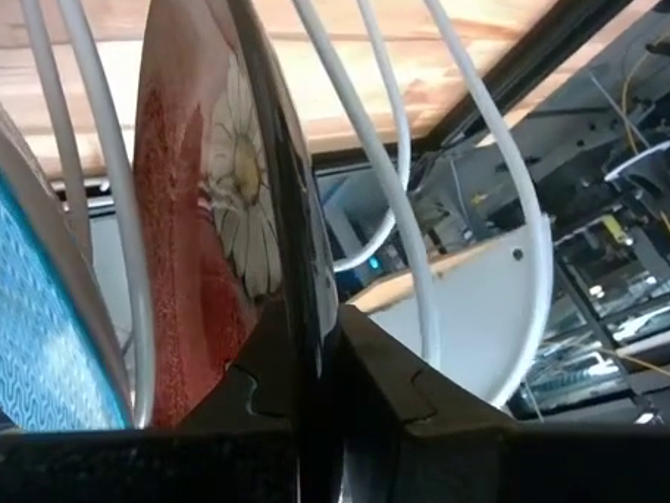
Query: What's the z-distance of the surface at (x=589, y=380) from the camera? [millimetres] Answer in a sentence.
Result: From the lens, the surface at (x=589, y=380) is about 4191 mm away.
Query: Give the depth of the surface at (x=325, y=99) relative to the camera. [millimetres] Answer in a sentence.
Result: The distance between the lens and the surface at (x=325, y=99) is 386 mm.
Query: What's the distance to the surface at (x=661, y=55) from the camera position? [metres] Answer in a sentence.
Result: In camera coordinates, the surface at (x=661, y=55) has a depth of 3.482 m.
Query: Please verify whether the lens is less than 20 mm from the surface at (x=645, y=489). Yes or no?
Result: No
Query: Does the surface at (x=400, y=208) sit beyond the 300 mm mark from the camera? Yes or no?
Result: No
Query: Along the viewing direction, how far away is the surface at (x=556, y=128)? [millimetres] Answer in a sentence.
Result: In camera coordinates, the surface at (x=556, y=128) has a depth of 3780 mm.
